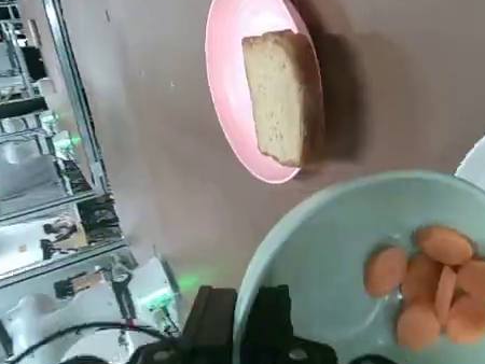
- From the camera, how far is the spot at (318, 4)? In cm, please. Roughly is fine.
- The distance from the camera to the spot at (318, 4) is 32 cm.
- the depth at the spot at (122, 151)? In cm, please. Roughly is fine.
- In camera coordinates, the spot at (122, 151) has a depth of 131 cm.
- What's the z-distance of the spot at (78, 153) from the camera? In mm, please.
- Looking through the camera, the spot at (78, 153) is about 2777 mm away.
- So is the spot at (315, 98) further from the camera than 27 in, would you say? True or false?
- false
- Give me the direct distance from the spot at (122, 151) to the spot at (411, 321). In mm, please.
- Going straight from the spot at (122, 151) to the spot at (411, 321) covers 1221 mm.
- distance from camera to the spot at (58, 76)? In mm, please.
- Along the camera's viewing axis, the spot at (58, 76) is 2691 mm out.
